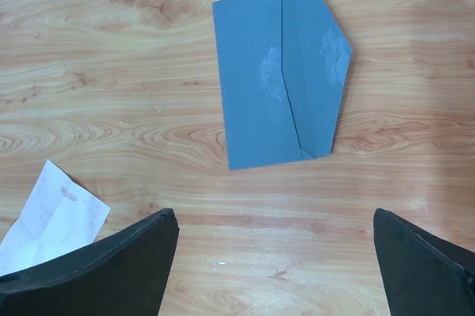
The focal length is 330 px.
The envelope seen at (279,80) is to the right of the end effector, true?
[A] No
[B] Yes
B
If the gripper moves 0.17 m in the direction it points, is it still short of the envelope seen at (279,80), or not?
[A] Yes
[B] No
A
